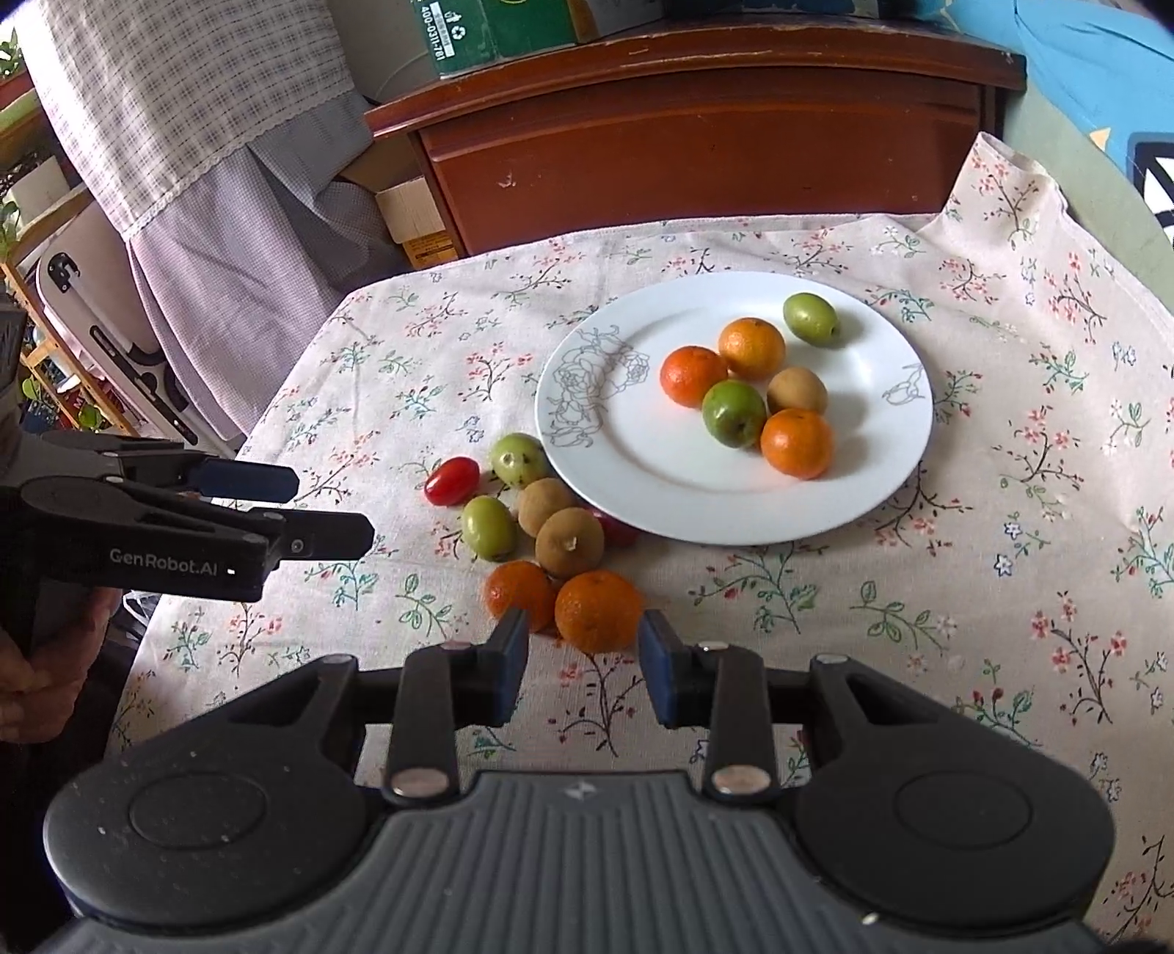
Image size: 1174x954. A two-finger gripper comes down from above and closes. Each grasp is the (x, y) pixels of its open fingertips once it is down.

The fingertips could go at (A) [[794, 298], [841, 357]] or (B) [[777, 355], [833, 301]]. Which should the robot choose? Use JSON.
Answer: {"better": "A", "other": "blocked"}

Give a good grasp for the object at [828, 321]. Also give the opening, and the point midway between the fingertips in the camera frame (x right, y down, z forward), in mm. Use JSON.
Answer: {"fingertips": [[760, 304], [863, 351]], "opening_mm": 71, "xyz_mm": [130, -94, 279]}

